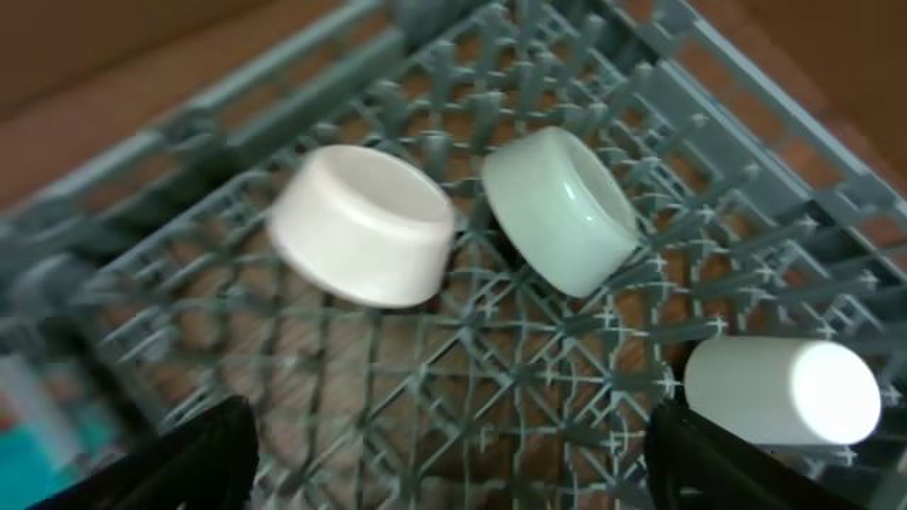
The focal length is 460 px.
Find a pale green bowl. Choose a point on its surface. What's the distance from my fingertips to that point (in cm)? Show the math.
Where the fingertips would meet: at (448, 421), depth ≈ 9.5 cm
Pale green bowl: at (559, 210), depth ≈ 26.1 cm
Forward = object depth − fingertip depth = 26.1 − 9.5 = 16.6 cm
Right of the fingertips ≈ 6.2 cm
Down from the fingertips ≈ -5.9 cm
Total distance = √(forward² + right² + down²) = √(16.6² + 6.2² + (-5.9)²) = 18.7 cm
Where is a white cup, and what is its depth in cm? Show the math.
Location: (787, 390)
Opposite edges: (782, 337), (782, 445)
Span in pixels = 445 − 337 = 108 px
Real span ≈ 6.4 cm
Depth = focal length × real span / span in pixels = 460 × 6.4 / 108 = 27.3 cm
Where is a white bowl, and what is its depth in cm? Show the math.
Location: (360, 225)
Opposite edges: (280, 195), (449, 256)
Span in pixels = √((449 − 280)² + (256 − 195)²) = 180 px
Real span ≈ 10.5 cm
Depth = focal length × real span / span in pixels = 460 × 10.5 / 180 = 26.8 cm
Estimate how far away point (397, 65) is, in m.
0.385
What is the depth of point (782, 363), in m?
0.262
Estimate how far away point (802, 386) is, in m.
0.254
